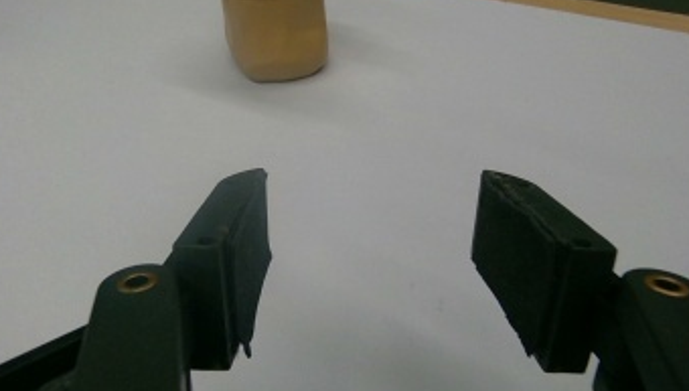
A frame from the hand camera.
The real-world distance between the spot at (454, 86) and the spot at (317, 343) is approximately 20 cm.
The real-world distance between the spot at (469, 306) and the spot at (604, 331) is approximately 11 cm.
The real-world distance between the spot at (426, 175) and the spot at (379, 231) is approximately 5 cm.
The estimated depth of the spot at (426, 175) from the camera is 24 cm.
From the viewpoint of this photo, the spot at (558, 197) is 23 cm away.
